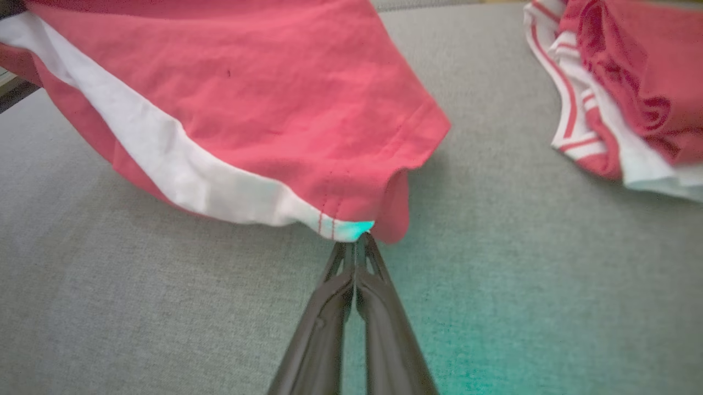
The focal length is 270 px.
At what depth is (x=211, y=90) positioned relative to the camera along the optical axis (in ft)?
0.388

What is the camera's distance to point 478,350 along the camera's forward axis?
10.4cm

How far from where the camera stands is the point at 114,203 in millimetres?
177

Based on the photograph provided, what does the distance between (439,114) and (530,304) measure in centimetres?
9.0

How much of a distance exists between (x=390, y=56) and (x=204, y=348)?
15.9cm

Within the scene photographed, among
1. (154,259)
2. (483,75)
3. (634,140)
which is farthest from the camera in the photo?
(483,75)

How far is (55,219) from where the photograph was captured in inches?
7.11

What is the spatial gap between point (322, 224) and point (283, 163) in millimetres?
26

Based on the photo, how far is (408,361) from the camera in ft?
0.190

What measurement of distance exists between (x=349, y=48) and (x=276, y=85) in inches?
1.46

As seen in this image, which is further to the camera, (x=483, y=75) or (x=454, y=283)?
(x=483, y=75)

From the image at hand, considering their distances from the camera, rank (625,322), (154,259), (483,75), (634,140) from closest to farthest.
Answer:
(625,322)
(634,140)
(154,259)
(483,75)

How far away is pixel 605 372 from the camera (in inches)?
3.72

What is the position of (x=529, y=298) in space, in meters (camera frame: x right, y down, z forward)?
(0.073, 0.033, 0.110)

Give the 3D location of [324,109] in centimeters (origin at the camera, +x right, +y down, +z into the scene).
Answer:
(-1.2, -4.7, 11.5)

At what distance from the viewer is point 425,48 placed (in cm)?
22.5

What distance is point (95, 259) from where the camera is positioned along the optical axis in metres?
0.157

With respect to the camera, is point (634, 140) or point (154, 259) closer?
point (634, 140)

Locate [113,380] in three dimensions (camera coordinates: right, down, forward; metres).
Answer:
(-0.114, 0.077, 0.124)

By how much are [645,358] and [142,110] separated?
0.764 ft

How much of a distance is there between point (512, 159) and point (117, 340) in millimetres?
224

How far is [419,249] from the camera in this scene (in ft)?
0.416
